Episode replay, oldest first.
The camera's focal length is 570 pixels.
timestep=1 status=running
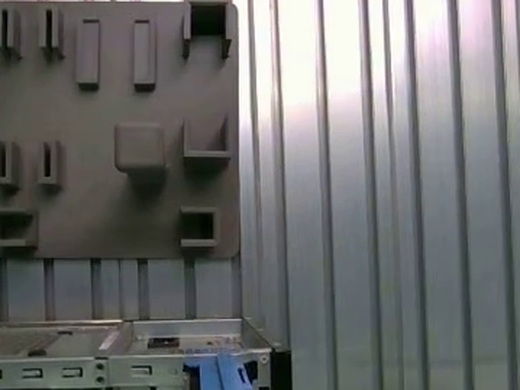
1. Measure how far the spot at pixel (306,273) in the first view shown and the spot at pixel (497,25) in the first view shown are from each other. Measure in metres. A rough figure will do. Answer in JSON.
{"result_m": 0.28}
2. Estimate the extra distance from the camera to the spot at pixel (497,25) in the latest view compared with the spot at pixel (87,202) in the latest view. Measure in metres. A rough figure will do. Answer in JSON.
{"result_m": 0.08}
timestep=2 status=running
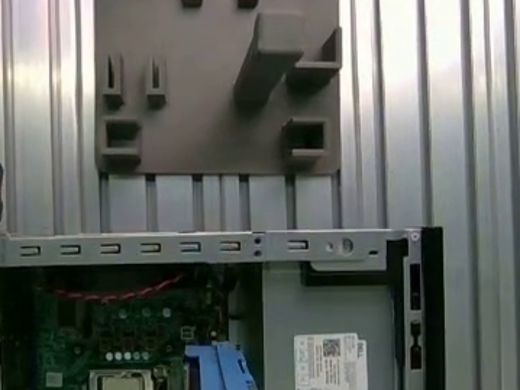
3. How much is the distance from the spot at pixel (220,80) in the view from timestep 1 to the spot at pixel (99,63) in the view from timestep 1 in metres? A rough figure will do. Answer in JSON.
{"result_m": 0.10}
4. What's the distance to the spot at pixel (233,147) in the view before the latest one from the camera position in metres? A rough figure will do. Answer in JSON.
{"result_m": 0.49}
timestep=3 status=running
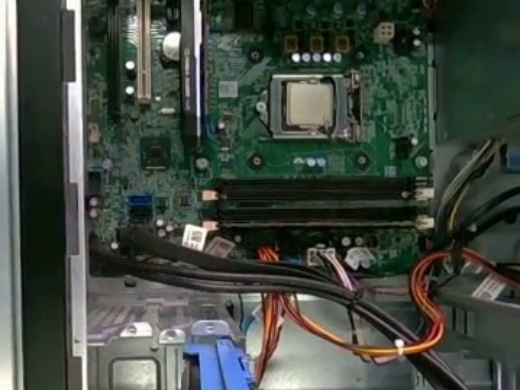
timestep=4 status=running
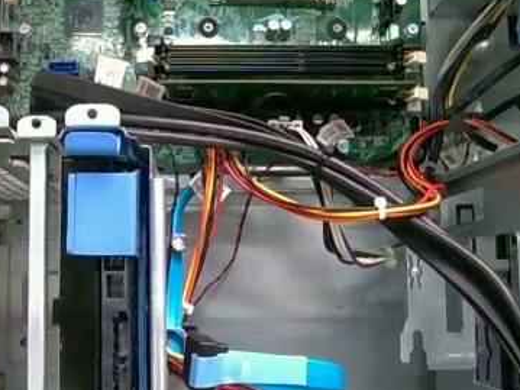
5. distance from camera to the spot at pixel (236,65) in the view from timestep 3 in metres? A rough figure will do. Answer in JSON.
{"result_m": 0.41}
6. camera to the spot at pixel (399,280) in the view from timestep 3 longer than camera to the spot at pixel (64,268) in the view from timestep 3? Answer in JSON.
{"result": true}
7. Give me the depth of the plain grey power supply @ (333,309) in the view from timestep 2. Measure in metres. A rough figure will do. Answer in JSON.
{"result_m": 0.34}
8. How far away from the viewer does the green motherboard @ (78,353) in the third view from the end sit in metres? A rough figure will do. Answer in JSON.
{"result_m": 0.44}
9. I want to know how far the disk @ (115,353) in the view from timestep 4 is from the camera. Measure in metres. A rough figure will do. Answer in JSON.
{"result_m": 0.17}
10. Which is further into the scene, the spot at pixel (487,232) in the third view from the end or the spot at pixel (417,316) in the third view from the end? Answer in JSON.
{"result": "spot at pixel (487,232) in the third view from the end"}
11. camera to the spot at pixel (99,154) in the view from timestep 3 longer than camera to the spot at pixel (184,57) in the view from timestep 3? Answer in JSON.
{"result": true}
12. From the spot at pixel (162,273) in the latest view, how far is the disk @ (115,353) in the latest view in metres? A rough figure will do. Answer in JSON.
{"result_m": 0.03}
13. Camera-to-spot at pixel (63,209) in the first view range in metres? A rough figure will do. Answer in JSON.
{"result_m": 0.46}
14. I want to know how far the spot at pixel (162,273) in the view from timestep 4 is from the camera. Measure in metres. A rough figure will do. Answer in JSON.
{"result_m": 0.19}
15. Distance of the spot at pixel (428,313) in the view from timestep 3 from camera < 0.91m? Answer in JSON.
{"result": true}
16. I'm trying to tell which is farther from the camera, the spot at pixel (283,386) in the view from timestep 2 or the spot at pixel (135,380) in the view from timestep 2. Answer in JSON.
{"result": "spot at pixel (135,380) in the view from timestep 2"}
